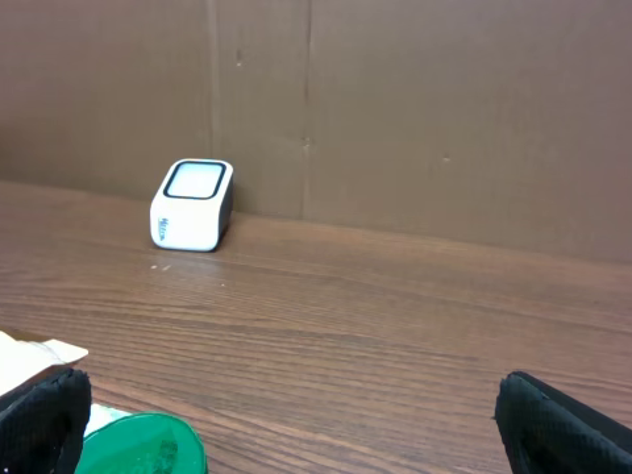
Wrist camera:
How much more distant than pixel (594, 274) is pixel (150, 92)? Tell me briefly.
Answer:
Close to 95 mm.
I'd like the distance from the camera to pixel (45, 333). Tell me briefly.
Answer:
Its depth is about 382 mm.
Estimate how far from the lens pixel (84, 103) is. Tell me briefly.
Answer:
674 mm from the camera.
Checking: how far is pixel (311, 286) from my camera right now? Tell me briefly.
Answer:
I'd estimate 484 mm.
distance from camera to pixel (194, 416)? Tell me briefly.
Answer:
The camera is 310 mm from pixel (194, 416).
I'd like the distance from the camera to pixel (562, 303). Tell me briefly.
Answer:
478 mm, roughly.
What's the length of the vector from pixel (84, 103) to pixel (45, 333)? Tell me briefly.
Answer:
Roughly 443 mm.
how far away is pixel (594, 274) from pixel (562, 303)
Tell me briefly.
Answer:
Somewhere around 102 mm.
